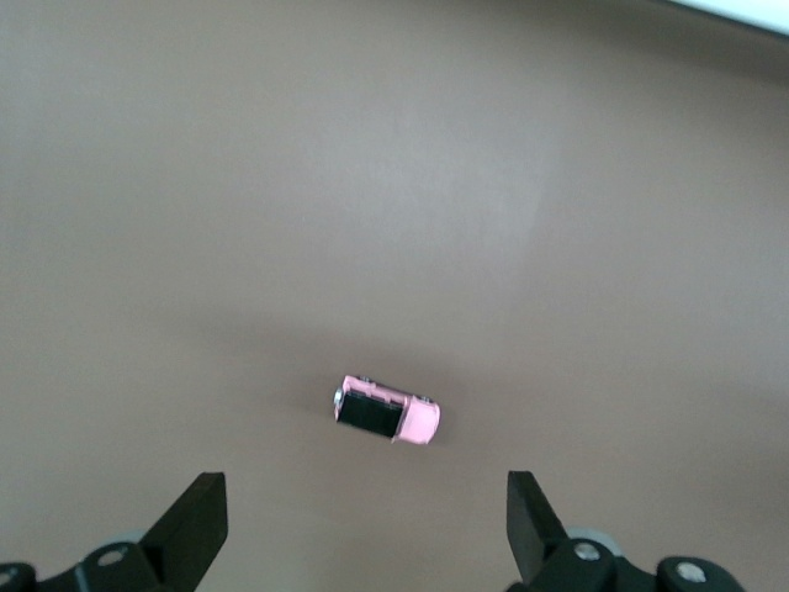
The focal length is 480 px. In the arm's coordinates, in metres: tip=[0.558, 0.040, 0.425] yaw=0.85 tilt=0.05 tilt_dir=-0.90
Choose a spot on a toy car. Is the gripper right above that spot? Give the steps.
Toy car: pixel (367, 406)
Where the gripper would land: (393, 303)
Offset right in the picture: about -0.031 m
Offset up in the picture: about -0.112 m
Picture right, in the arm's axes = (cos(yaw), sin(yaw)) = (cos(0.85), sin(0.85)) = (0.660, 0.751)
Picture up, in the arm's axes = (-sin(yaw), cos(yaw)) = (-0.751, 0.660)
Move = offset right * picture right + offset up * picture up = -0.031 * (0.660, 0.751) + (-0.112) * (-0.751, 0.660) = (0.064, -0.097) m
Target = tip + move = (0.558, 0.040) + (0.064, -0.097) = (0.622, -0.057) m
Distance to move = sqrt(0.064^2 + (-0.097)^2) = 0.116 m
Lined up (within 0.02 m)? 0.116 >= 0.02, so no
